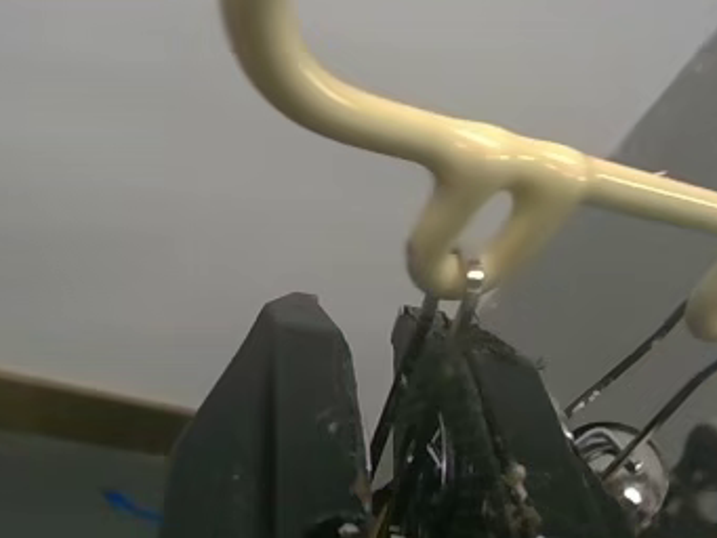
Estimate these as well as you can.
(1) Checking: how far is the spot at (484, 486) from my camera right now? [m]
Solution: 0.071 m.
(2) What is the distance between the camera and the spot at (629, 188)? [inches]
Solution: 4.3 in.
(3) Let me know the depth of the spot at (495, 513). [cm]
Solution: 6.8 cm.
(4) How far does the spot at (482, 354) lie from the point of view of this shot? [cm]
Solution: 8.7 cm.
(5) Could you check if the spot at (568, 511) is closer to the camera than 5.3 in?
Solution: Yes.
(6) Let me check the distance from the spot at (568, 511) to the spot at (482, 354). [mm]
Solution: 22 mm.
